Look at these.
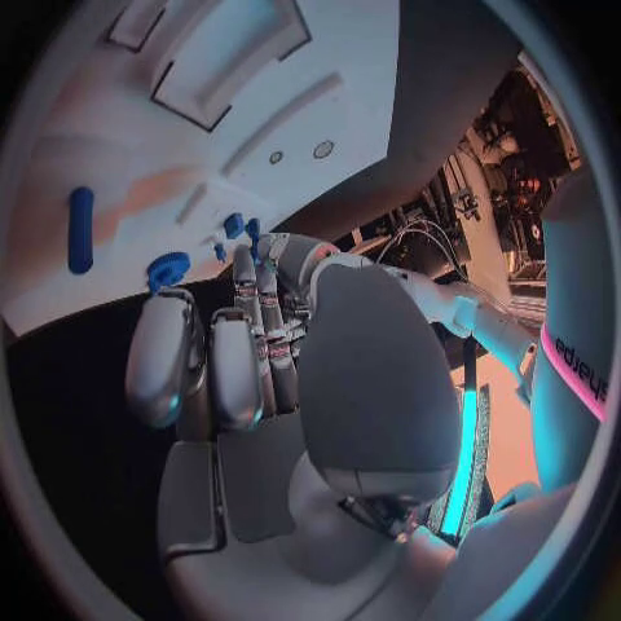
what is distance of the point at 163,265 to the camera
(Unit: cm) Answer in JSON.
{"value_cm": 17.3}
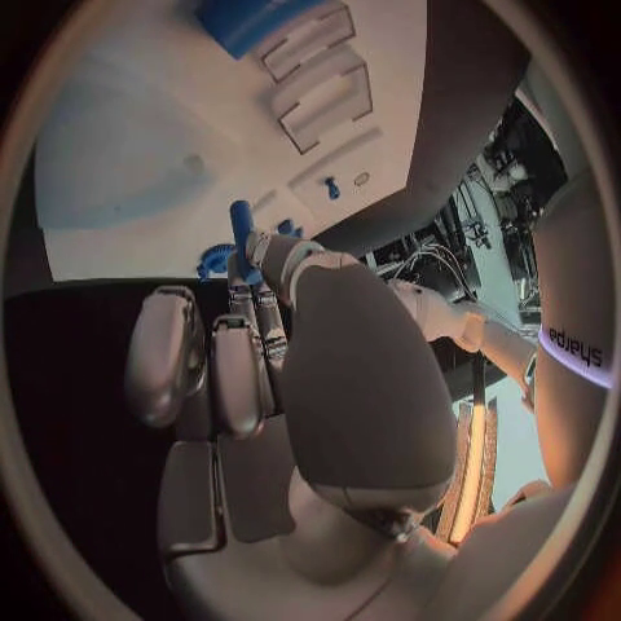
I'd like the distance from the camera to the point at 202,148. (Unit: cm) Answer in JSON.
{"value_cm": 9.6}
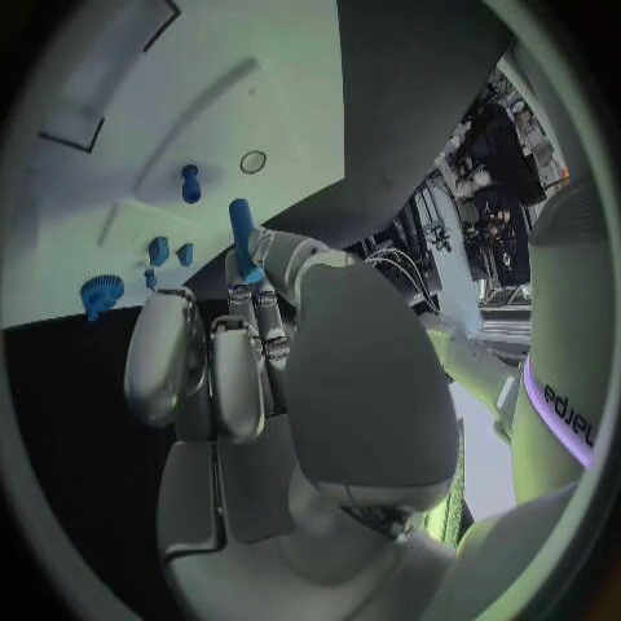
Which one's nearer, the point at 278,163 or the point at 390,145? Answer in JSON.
{"value": "point at 278,163"}
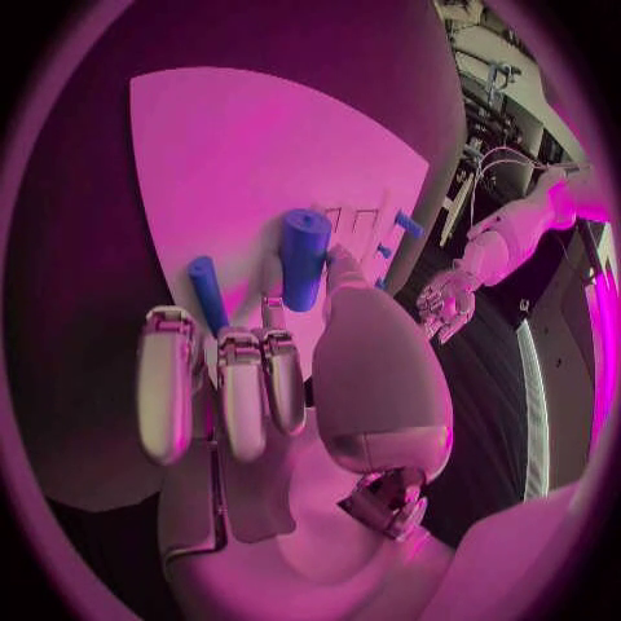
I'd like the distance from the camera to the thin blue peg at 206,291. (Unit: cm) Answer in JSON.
{"value_cm": 8.8}
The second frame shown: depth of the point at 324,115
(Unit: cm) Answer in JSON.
{"value_cm": 10.4}
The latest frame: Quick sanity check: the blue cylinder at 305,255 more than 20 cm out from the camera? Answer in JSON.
{"value": false}
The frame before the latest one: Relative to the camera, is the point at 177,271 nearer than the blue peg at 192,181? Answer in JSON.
{"value": false}
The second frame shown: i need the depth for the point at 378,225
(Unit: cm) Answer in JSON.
{"value_cm": 41.7}
